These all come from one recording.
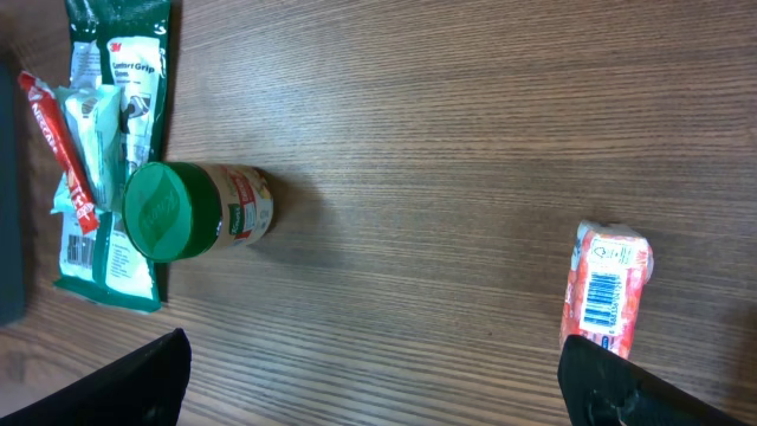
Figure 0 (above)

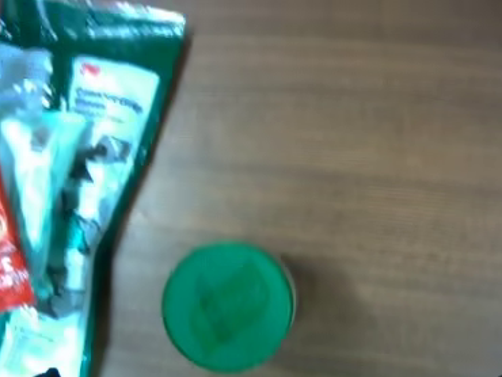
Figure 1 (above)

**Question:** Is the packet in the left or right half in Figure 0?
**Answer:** right

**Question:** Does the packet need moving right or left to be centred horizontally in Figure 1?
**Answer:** right

